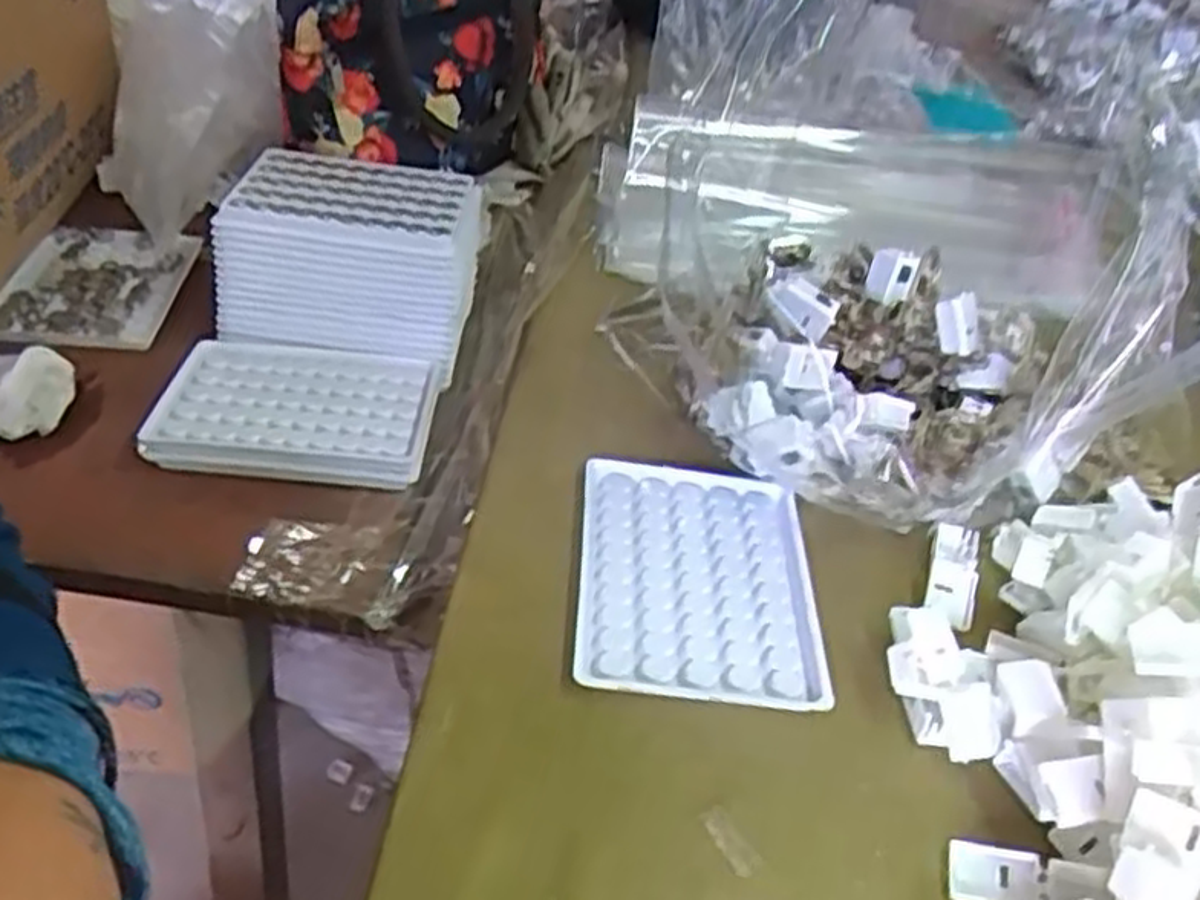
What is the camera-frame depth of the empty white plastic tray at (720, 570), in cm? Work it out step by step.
Edge pixels: (571, 656), (826, 656)
True span across the line of sight ≈ 10.3 cm
Span in the image = 826 − 571 = 255 px
Focal length ≈ 1040 px
Distance = focal length × true span ÷ span in the image = 1040 × 10.3 ÷ 255 = 42.0 cm
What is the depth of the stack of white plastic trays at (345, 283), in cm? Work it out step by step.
Edge pixels: (210, 233), (475, 283)
True span across the line of sight ≈ 15.0 cm
Span in the image = √((475 − 210)² + (283 − 233)²) = 270 px
Distance = focal length × true span ÷ span in the image = 1040 × 15.0 ÷ 270 = 57.8 cm
